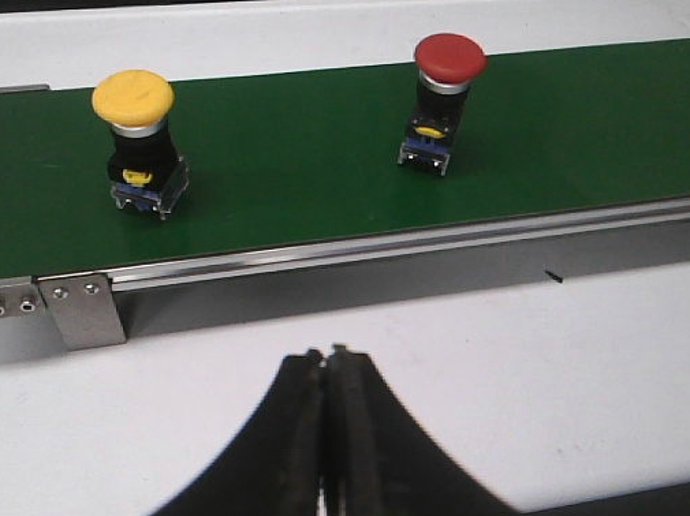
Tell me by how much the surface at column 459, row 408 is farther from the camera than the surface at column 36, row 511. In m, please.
0.052 m.
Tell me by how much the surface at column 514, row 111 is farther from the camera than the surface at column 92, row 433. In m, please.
0.082 m.
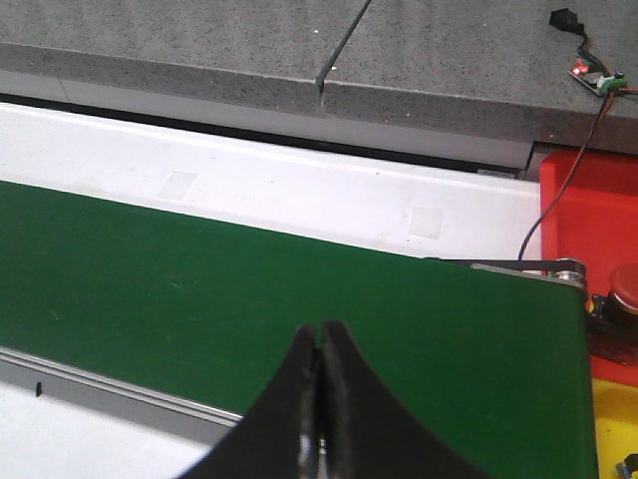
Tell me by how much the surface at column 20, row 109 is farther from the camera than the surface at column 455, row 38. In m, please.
0.121 m.
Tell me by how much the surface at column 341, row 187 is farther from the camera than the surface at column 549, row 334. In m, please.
0.217 m.
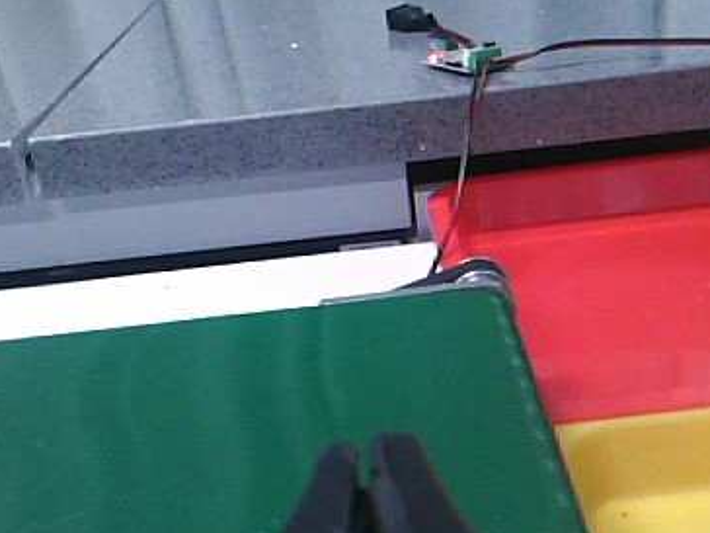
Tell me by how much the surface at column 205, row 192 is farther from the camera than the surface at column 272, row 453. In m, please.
0.273 m.
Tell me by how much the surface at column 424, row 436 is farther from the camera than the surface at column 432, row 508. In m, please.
0.216 m.
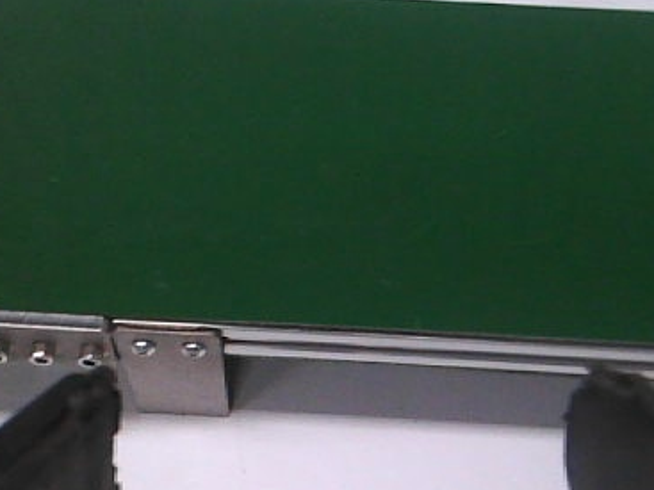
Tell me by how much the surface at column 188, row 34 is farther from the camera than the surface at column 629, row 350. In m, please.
0.059 m.
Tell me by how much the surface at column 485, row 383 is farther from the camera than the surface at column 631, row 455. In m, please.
0.238 m.
